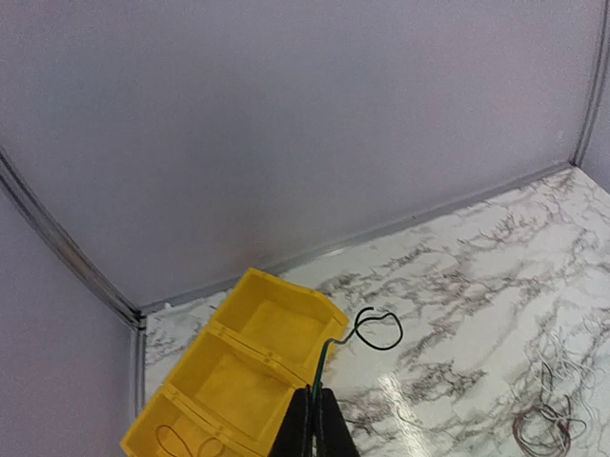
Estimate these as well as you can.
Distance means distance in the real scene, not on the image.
What's the length of the vector from the point at <143, 235> to the point at <522, 435>? Answer in a sentence. Answer: It comes to 676 millimeters.
What's the depth to the point at <143, 235>? Answer in a sentence. Answer: The depth is 515 millimeters.
please estimate depth for the point at <355, 254>
Answer in a sentence. Answer: That's 604 millimeters.
Estimate the distance from the camera to the point at <515, 387>. Tell me briefly. Answer: Around 366 millimeters.
